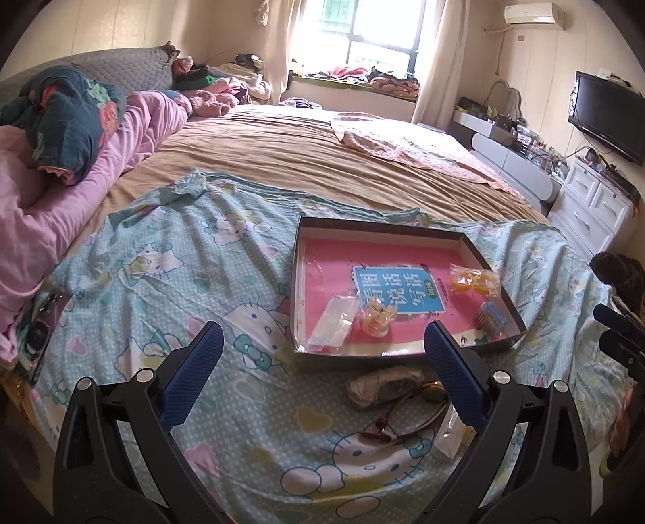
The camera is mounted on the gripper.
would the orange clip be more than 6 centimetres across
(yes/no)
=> No
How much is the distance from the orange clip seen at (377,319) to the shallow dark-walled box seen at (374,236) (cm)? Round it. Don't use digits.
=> Eighteen centimetres
